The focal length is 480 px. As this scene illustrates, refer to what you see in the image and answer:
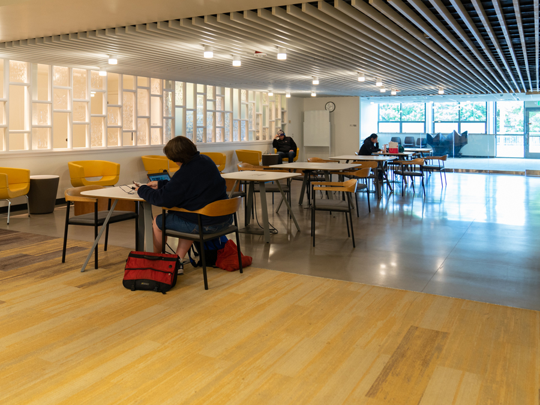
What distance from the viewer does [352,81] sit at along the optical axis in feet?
42.4

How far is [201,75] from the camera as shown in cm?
1140

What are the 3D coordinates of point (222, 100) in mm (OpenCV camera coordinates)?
(-1450, -3142, 14742)

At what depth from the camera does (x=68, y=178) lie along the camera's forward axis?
400 inches

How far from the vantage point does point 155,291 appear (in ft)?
14.0

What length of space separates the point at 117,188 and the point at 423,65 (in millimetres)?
7354

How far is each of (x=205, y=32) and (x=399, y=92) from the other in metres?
11.1

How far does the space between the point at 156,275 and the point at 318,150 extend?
1594cm

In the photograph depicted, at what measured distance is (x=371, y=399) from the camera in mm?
2553

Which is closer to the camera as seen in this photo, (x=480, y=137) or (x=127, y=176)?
(x=127, y=176)

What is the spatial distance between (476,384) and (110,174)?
9.06m

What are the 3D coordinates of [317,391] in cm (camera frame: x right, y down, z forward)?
(26, 104, 263)

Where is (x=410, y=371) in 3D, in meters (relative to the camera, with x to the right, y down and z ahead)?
(0.84, 1.01, 2.85)

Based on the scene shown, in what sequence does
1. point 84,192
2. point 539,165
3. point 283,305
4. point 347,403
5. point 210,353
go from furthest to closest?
1. point 539,165
2. point 84,192
3. point 283,305
4. point 210,353
5. point 347,403

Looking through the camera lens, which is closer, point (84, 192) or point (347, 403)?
point (347, 403)

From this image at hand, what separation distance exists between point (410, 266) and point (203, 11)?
3.72 m

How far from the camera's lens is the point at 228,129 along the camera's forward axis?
597 inches

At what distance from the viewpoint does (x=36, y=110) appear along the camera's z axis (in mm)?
9578

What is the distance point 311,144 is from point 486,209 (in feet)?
36.8

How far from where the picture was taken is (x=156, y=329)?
11.4ft

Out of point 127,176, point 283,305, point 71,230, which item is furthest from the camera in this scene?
point 127,176

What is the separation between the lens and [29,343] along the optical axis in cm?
327
